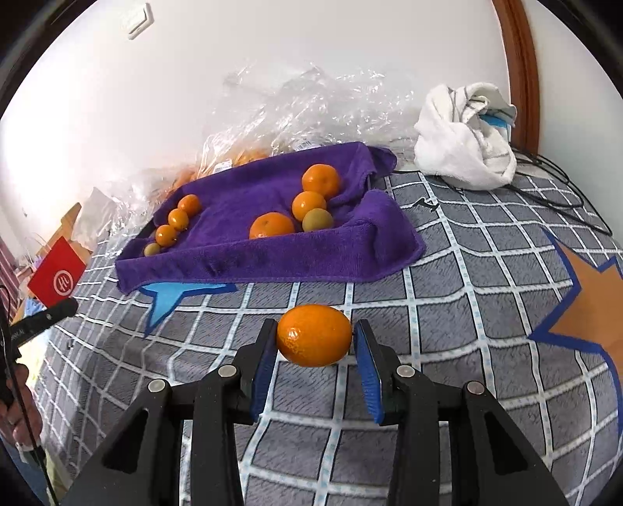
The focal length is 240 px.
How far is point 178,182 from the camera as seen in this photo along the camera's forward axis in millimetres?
442

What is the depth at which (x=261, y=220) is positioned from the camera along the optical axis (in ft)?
0.68

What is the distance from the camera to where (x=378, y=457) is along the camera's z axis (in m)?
0.09

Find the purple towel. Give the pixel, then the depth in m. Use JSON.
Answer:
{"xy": [273, 253], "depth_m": 0.183}

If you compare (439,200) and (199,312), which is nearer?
(199,312)

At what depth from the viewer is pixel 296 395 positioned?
0.12m

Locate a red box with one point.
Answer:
(57,278)

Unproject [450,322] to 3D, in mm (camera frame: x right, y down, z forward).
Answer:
(82, 35, 127)

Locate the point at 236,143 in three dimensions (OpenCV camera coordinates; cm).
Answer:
(-16.1, -24.7, 42.3)

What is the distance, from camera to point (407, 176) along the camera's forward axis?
262 mm

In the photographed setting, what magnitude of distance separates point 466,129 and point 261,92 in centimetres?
38.9

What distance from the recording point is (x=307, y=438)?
10.3 centimetres

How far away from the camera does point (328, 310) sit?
0.369 feet

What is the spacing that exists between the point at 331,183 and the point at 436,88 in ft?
0.75

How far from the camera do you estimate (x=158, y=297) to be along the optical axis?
22.6 cm

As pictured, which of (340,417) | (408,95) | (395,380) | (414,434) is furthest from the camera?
(408,95)

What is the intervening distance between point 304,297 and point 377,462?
0.12 m

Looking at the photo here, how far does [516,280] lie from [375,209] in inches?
4.75

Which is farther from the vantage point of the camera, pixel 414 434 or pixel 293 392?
pixel 293 392
